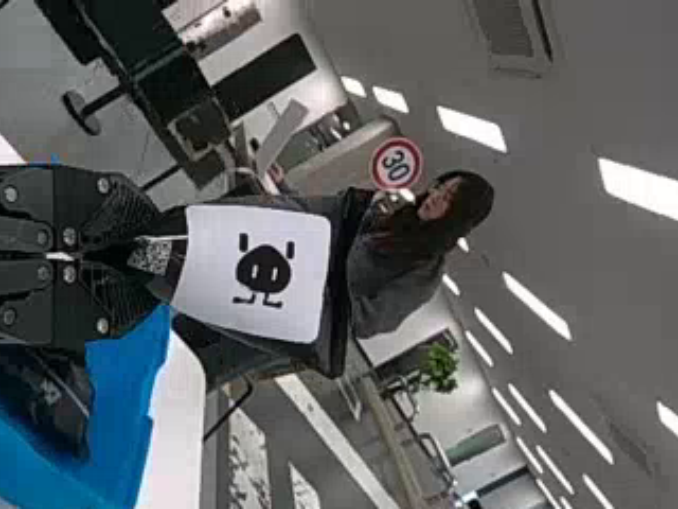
From the lens, pixel column 653, row 435 is about 14.4 ft away.
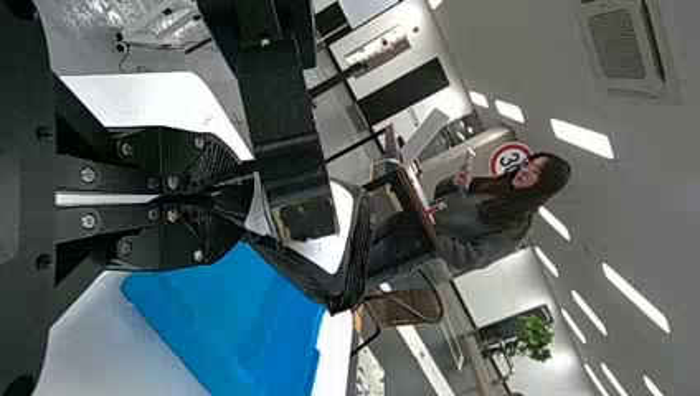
From the lens, pixel column 208, row 116 is about 2.0 ft away.
